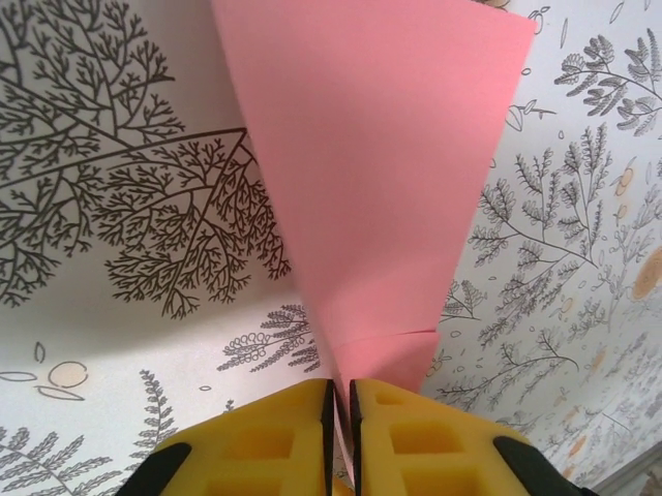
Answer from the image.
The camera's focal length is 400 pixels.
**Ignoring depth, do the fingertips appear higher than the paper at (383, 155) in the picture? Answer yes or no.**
No.

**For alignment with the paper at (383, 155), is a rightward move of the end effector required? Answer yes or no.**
yes

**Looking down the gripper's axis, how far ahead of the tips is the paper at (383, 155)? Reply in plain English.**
Approximately 3.9 centimetres.

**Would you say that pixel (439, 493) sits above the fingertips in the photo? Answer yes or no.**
No.

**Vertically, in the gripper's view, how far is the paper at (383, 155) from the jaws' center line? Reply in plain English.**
I'd say 4.7 centimetres up.

